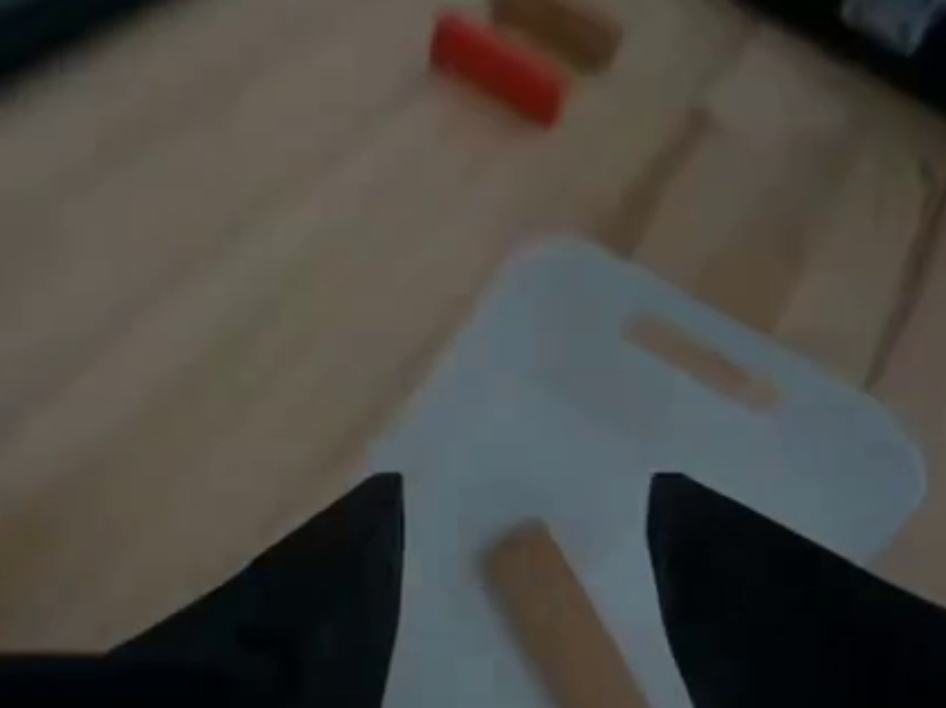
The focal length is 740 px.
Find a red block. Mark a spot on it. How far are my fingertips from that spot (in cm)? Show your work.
Where the fingertips would meet: at (530, 512), depth ≈ 11.0 cm
Red block: at (474, 53), depth ≈ 37.6 cm
Forward = object depth - fingertip depth = 37.6 - 11.0 = 26.6 cm
Right of the fingertips ≈ -0.4 cm
Down from the fingertips ≈ -19.0 cm
Straight-line distance = √(forward² + right² + down²) = √(26.6² + (-0.4)² + (-19.0)²) = 32.7 cm
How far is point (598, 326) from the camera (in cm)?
24.8
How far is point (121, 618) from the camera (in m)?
0.235
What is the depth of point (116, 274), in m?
0.296
